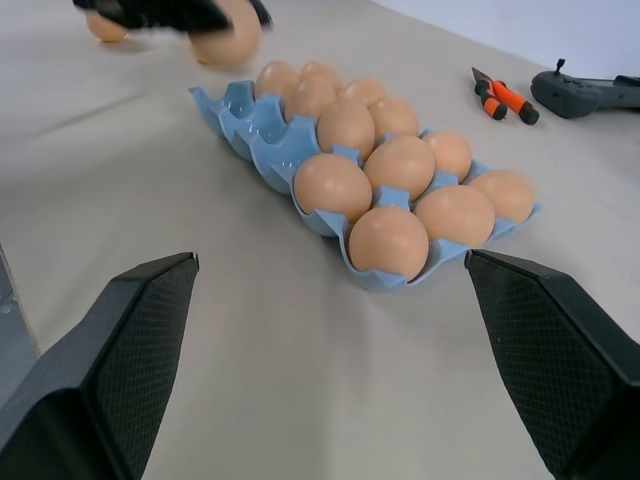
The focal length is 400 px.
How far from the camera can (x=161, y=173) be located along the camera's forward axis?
0.269 meters

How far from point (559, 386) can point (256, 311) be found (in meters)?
0.147

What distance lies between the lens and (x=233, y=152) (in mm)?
302

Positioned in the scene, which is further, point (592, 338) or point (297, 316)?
point (297, 316)

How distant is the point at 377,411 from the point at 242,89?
26.3 centimetres

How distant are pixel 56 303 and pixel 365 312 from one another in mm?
149

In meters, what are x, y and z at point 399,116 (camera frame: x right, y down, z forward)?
(0.062, -0.089, 0.289)

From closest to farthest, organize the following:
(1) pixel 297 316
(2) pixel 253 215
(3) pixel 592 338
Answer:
(3) pixel 592 338 < (1) pixel 297 316 < (2) pixel 253 215

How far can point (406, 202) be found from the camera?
22.7cm

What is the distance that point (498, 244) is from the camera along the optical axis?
0.271 meters

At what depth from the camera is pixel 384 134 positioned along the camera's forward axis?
283 millimetres

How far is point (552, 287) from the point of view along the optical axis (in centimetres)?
7.2

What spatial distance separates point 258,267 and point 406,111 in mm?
166

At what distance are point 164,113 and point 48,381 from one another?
1.041 ft

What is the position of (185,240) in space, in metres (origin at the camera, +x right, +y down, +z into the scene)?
(-0.073, 0.001, 0.224)

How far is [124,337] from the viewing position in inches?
2.51

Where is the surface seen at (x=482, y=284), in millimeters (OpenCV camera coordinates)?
(42, 12, 98)

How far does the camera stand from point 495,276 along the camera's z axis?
0.298 ft

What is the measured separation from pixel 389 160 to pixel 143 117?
0.208 meters

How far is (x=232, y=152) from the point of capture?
30.1 cm

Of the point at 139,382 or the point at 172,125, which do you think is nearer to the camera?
the point at 139,382

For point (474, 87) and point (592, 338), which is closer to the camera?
point (592, 338)

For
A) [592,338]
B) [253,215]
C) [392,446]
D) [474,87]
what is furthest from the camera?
[474,87]
